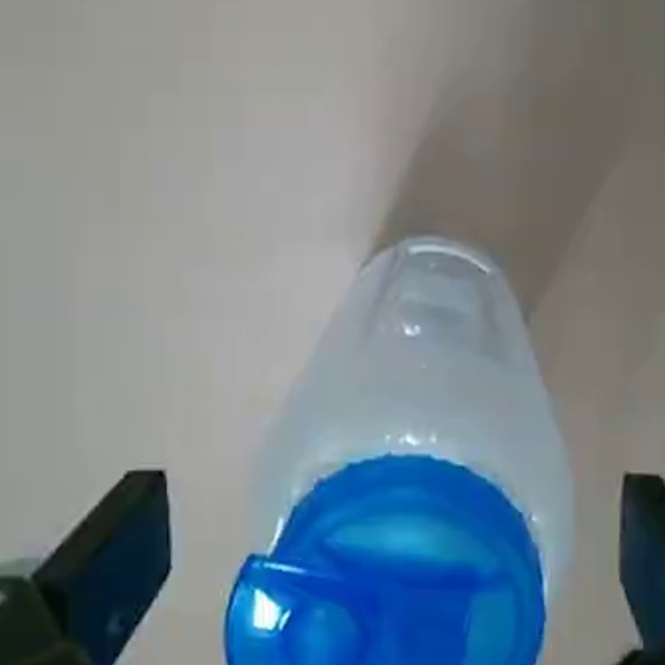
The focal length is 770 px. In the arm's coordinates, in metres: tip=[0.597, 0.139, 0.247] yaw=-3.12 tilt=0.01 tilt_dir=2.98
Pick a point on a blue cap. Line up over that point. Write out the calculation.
Blue cap: pixel (399, 582)
Where the gripper would land: (403, 455)
Gap right in the picture ≈ 0.000 m
Gap up in the picture ≈ -0.020 m
Picture right, in the arm's axes = (cos(yaw), sin(yaw)) = (cos(-3.12), sin(-3.12)) = (-1.000, -0.022)
Picture up, in the arm's axes = (-sin(yaw), cos(yaw)) = (0.022, -1.000)
Move = gap right × picture right + gap up × picture up = 0.000 × (-1.000, -0.022) + (-0.020) × (0.022, -1.000) = (0.000, 0.020) m
New position = tip + move = (0.597, 0.139) + (0.000, 0.020) = (0.597, 0.159) m
Length of the move = √(0.000² + 0.020²) = 0.02000 m
Lined up before moving (within 0.02 m)? 0.02000 ≥ 0.02, so no
